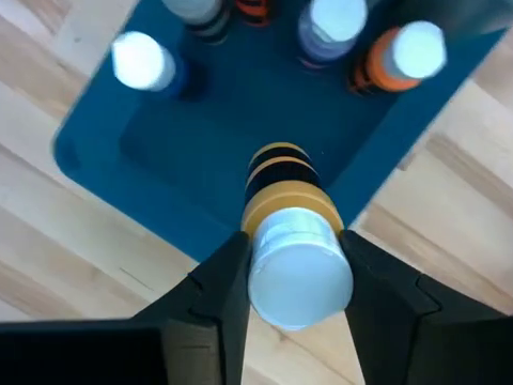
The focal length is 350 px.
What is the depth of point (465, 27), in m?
0.172
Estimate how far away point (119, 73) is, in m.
0.174
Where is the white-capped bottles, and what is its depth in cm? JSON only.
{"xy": [137, 61], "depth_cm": 17.3}
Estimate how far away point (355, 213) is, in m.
0.226
